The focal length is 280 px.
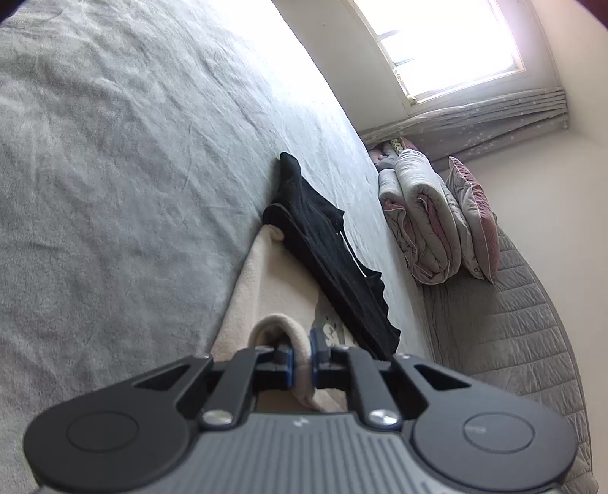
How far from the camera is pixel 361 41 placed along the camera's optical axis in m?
1.776

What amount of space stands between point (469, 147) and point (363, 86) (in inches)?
43.93

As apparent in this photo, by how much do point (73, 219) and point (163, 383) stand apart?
9.2 cm

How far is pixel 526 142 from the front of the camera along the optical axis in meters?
1.885

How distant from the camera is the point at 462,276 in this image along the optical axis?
4.214ft

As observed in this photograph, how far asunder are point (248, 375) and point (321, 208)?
13.90 inches

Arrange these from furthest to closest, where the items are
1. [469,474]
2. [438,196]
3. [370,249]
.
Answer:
[438,196]
[370,249]
[469,474]

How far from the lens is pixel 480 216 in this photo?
1.006 m

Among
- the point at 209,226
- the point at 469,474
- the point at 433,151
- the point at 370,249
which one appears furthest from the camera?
the point at 433,151

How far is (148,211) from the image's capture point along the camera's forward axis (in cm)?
14.9

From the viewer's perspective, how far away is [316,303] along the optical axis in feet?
0.985

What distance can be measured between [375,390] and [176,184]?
6.79 inches

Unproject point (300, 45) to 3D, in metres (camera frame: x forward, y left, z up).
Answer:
(1.016, -0.002, 1.028)

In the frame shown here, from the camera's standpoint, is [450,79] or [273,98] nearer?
[273,98]

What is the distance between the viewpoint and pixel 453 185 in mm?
1343

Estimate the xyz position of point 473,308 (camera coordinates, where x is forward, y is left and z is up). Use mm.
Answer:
(1132, -804, -190)

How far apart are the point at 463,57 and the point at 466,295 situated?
85.99 inches

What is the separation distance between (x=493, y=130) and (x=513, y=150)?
0.944 ft

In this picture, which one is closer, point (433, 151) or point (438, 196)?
point (438, 196)

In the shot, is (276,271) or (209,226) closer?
(209,226)

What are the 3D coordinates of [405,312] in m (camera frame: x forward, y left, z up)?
(0.780, -0.308, -0.132)

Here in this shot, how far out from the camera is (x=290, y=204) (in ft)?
0.904

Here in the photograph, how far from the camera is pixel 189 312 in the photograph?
155 millimetres
